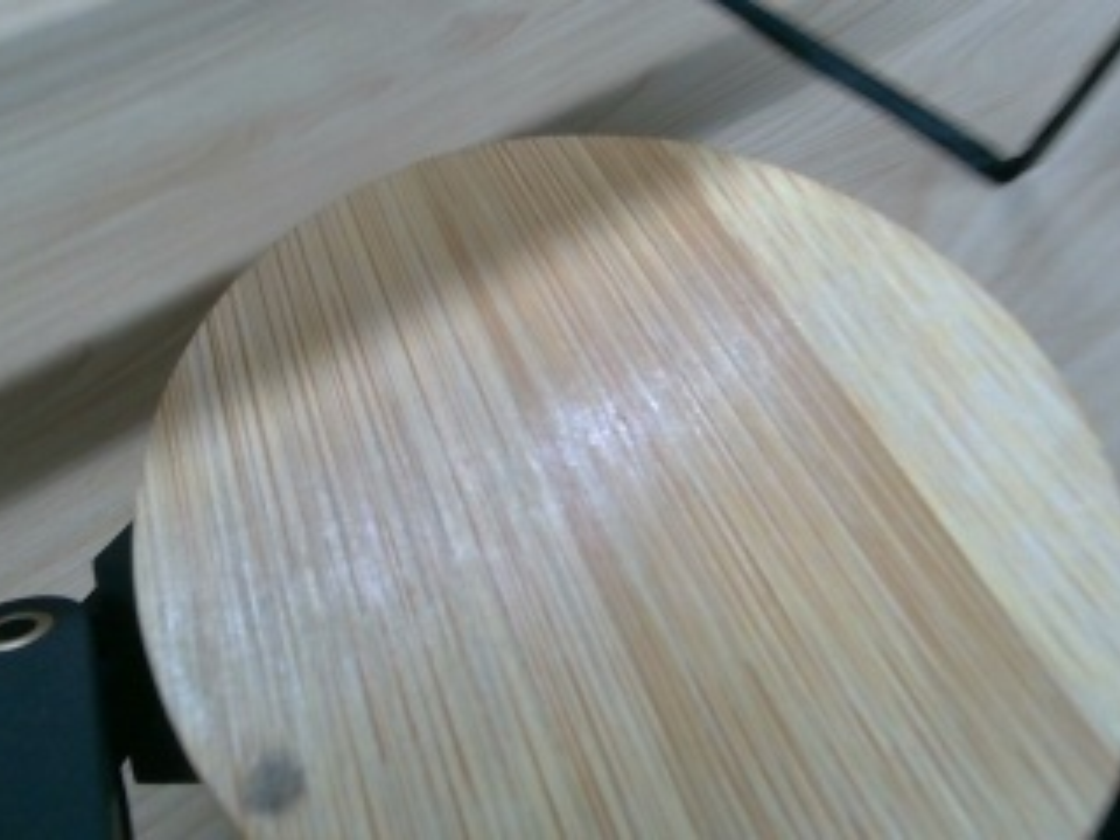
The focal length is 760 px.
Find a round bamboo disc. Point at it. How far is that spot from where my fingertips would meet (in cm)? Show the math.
Where the fingertips would meet: pixel (548, 463), depth ≈ 11.2 cm
Round bamboo disc: pixel (649, 509), depth ≈ 6.5 cm
Forward = object depth − fingertip depth = 6.5 − 11.2 = -4.7 cm
Right of the fingertips ≈ 0.4 cm
Down from the fingertips ≈ 0.1 cm
Distance = √(forward² + right² + down²) = √((-4.7)² + 0.4² + 0.1²) = 4.7 cm
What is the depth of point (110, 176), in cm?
33.0
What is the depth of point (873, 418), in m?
0.068
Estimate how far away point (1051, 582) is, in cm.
6.0
